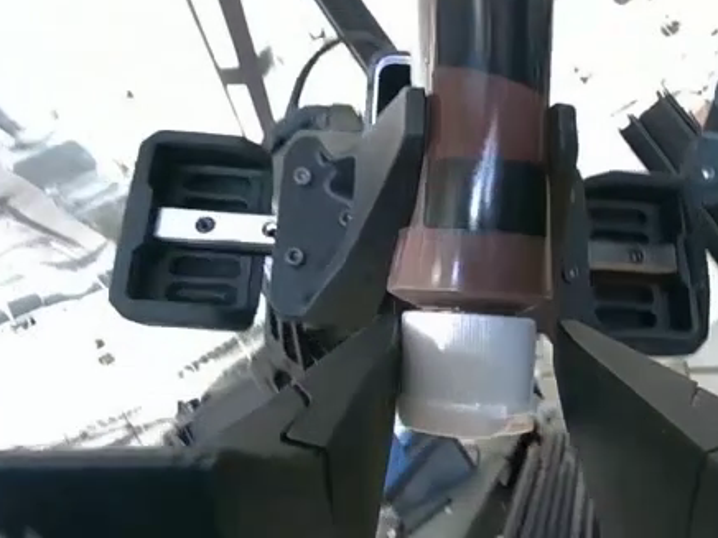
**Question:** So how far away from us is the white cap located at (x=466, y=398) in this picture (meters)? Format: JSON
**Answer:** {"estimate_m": 0.093}

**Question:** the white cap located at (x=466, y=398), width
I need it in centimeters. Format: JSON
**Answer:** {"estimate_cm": 2.4}

